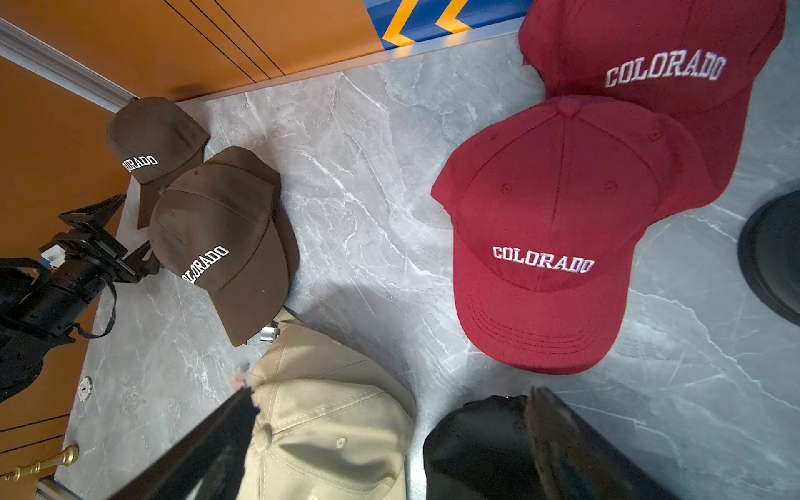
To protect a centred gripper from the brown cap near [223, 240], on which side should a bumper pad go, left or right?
left
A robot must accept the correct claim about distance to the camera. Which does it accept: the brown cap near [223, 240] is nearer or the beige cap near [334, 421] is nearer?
the beige cap is nearer
